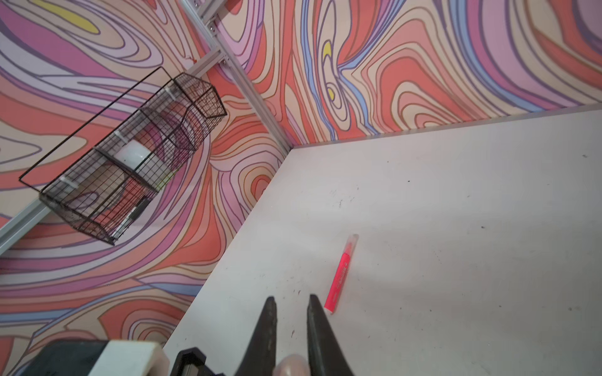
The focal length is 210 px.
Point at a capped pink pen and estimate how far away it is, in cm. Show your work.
Location: (340, 276)
Edge pixels: (328, 310), (355, 234)
Size in the image = sqrt((355 - 328)^2 + (310 - 234)^2) = 81 px
True size ≈ 13.8 cm
Depth = focal length * true size / size in the image = 210 * 13.8 / 81 = 35.8 cm
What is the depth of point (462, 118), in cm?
46.3
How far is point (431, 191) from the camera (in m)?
0.387
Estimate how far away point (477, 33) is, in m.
0.360
